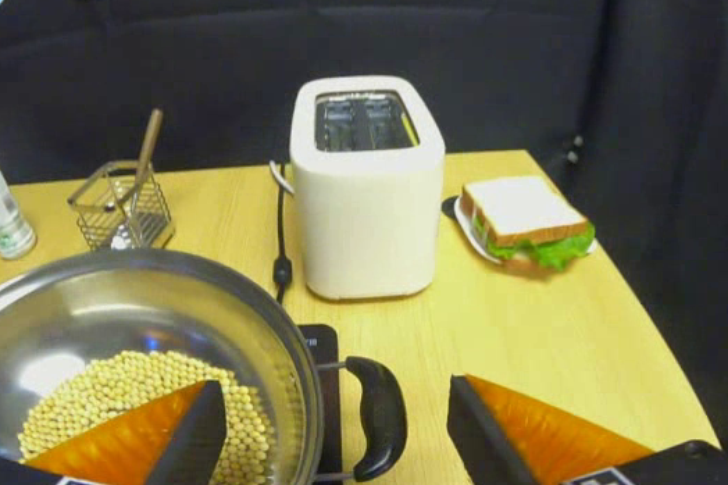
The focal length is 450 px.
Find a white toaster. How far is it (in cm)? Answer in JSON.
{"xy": [375, 179], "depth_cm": 31.8}
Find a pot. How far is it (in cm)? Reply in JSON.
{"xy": [97, 305], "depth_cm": 26.3}
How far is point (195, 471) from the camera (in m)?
0.10
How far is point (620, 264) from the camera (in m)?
0.78
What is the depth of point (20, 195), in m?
0.64
